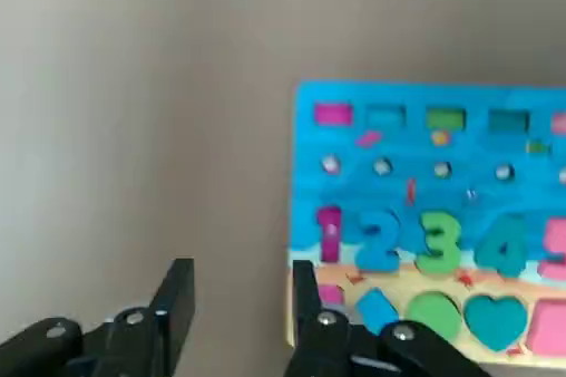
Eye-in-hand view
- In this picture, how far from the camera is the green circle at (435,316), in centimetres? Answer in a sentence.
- Measured from the camera, the green circle at (435,316) is 27.9 cm away.
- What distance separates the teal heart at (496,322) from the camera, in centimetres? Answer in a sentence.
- The distance between the lens and the teal heart at (496,322) is 27.5 cm.
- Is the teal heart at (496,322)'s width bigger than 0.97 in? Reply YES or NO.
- YES
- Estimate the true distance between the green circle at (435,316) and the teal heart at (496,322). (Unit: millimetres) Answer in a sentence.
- The segment joining the green circle at (435,316) and the teal heart at (496,322) has a length of 39 mm.
